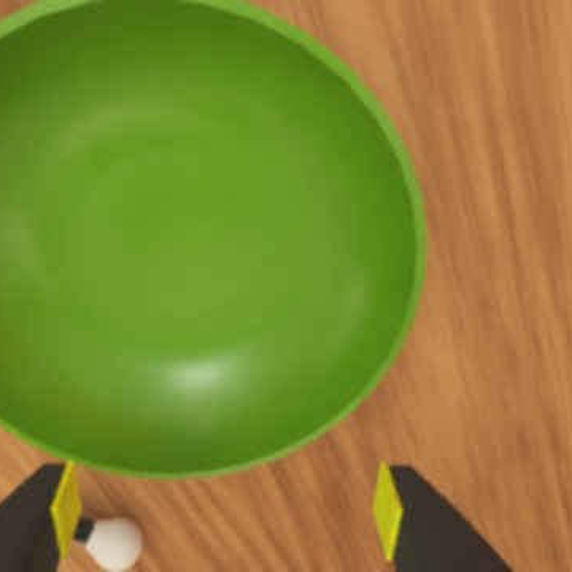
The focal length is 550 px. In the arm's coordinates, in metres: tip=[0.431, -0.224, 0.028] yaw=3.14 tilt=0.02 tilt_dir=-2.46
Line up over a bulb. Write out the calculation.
Bulb: pixel (110, 541)
Going straight down, the gripper lands at: (226, 314)
Error right in the image ~ -0.052 m
Error up in the image ~ -0.109 m
Image right, in the arm's axes = (cos(yaw), sin(yaw)) = (cos(3.14), sin(3.14)) = (-1.000, 0.002)
Image up, in the arm's axes = (-sin(yaw), cos(yaw)) = (-0.002, -1.000)
Move = error right * image right + error up * image up = -0.052 * (-1.000, 0.002) + (-0.109) * (-0.002, -1.000) = (0.052, 0.109) m
Goal = tip + move = (0.431, -0.224) + (0.052, 0.109) = (0.483, -0.115) m
Length of the move = sqrt(0.052**2 + 0.109**2) = 0.121 m
Lined up to begin with (within 0.02 m)? 0.121 >= 0.02, so no
